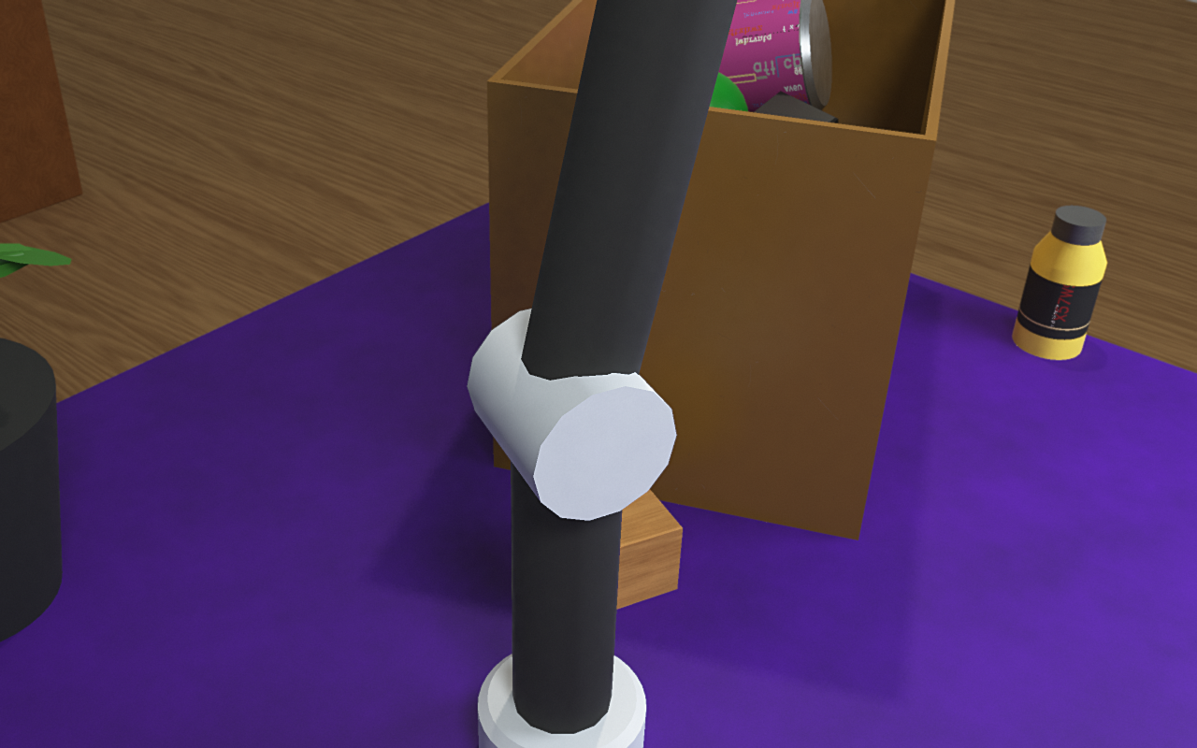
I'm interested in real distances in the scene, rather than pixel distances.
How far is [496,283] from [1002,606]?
0.966 ft

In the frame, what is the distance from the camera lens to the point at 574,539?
1.396 ft

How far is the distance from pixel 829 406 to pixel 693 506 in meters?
0.10

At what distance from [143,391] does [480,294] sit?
22.8cm

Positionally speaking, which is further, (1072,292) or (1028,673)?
(1072,292)

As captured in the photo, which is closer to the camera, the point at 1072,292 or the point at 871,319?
the point at 871,319

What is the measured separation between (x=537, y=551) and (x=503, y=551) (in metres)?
0.19

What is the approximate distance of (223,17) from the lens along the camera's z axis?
413.6cm

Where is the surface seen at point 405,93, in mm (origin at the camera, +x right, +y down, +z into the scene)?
(-566, -823, 3599)

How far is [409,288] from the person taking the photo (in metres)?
0.84

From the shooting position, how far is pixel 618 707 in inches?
19.36

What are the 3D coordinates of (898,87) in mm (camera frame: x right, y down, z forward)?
(196, -188, 804)

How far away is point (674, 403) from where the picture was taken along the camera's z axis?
0.62 metres

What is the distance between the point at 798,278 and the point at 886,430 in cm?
18.7

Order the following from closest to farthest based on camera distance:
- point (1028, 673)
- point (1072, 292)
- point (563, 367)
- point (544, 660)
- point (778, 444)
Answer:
1. point (563, 367)
2. point (544, 660)
3. point (1028, 673)
4. point (778, 444)
5. point (1072, 292)

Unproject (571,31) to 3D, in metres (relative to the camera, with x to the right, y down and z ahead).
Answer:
(-0.014, -0.184, 0.658)

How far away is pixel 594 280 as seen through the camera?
0.38 m

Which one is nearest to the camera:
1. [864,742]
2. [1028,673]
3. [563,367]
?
[563,367]

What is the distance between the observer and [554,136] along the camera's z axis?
0.56m

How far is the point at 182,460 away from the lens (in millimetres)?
673

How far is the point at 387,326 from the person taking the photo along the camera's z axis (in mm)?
798

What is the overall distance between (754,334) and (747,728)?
18.2 cm

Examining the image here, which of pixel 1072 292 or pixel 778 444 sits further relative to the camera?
pixel 1072 292
